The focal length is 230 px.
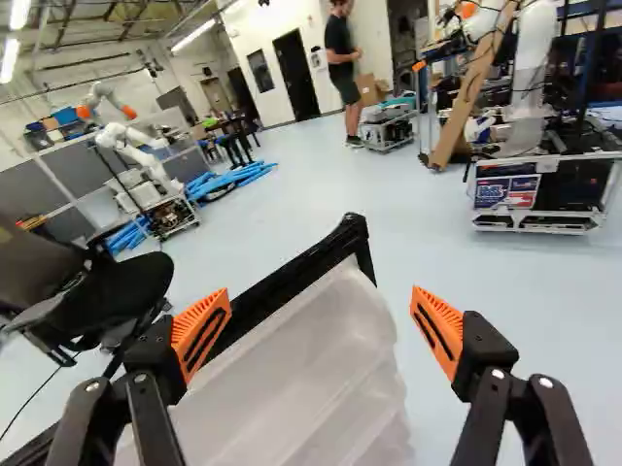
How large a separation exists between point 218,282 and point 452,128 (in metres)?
2.189

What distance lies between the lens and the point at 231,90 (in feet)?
24.115

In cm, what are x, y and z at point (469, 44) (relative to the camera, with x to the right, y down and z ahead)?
(68.4, -90.6, 102.8)

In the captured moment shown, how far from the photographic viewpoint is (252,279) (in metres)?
1.597

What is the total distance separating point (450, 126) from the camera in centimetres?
186.9

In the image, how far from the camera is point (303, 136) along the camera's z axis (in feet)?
17.044

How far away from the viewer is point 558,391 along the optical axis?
0.095 m

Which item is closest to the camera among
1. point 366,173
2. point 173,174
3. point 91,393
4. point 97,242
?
point 91,393

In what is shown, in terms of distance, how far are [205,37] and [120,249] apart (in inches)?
287.77

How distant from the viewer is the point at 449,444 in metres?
0.679

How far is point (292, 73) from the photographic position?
6.262 m

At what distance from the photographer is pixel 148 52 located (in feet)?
19.895

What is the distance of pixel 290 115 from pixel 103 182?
216.84 inches

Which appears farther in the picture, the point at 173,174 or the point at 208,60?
the point at 208,60

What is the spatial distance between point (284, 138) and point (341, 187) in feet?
13.105

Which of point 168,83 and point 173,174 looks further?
point 168,83

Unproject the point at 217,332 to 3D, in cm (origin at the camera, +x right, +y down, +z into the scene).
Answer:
(-7.2, 6.3, 16.3)

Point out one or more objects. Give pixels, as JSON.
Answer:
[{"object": "white door liner", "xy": [312, 378]}]
